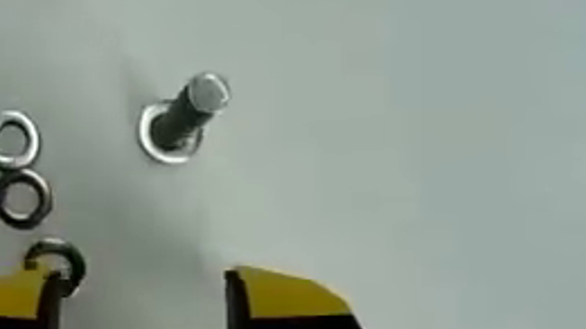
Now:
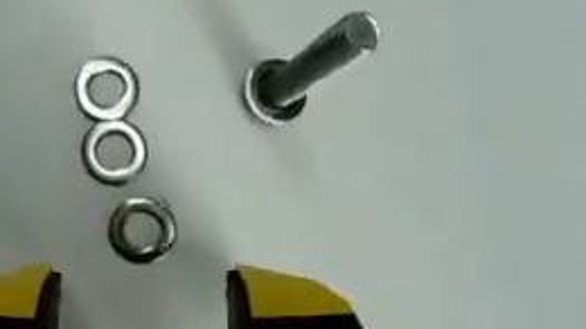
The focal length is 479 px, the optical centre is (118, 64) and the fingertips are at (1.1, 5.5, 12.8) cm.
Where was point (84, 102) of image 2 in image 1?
out of view
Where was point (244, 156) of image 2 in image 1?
[146, 194]
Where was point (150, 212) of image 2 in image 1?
[61, 251]
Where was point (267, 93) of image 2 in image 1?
[160, 135]
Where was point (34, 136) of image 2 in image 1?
out of view
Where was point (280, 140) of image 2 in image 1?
[182, 176]
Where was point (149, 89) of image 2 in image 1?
[51, 138]
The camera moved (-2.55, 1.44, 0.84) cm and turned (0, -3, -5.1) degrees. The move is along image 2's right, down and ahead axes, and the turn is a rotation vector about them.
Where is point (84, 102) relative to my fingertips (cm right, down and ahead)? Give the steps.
In image 1: out of view, so can't triangulate
Depth by eye ≈ 14.2 cm
Right of the camera = (x - centre x) · depth / focal length = (84 - 118) · 14.2 / 479 = -1.0 cm
Down from the camera = (y - centre y) · depth / focal length = (102 - 64) · 14.2 / 479 = 1.1 cm
Offset = (right, down, depth) - fingertips = (-1.0, 1.1, 14.2) - (1.1, 5.5, 12.8) = (-2.1, -4.4, 1.4) cm
Is that point where the fingertips would close? no
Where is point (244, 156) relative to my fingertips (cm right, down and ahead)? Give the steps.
In image 1: (146, 194)
Lens distortion: small
Without the rotation = (146, 194) rotated by (0, 3, 5.1) degrees = (159, 198)
Parallax in x = 159 - 244 = -85 px
Pixels from centre = 159 - 118 = 41 px
Depth = (focal length · move right - pixels from centre · move ahead) / parallax = (479 · (-2.55) - 41 · 0.84) / (-85) = (-1221.45 - 34.44) / (-85) = -1255.89 / (-85) = 14.8 cm
Right of the camera ≈ 4.0 cm
Down from the camera ≈ 2.9 cm
Offset = (right, down, depth) - fingertips = (4.0, 2.9, 14.8) - (1.1, 5.5, 12.8) = (2.9, -2.6, 2.0) cm
Is that point where the fingertips would close? no
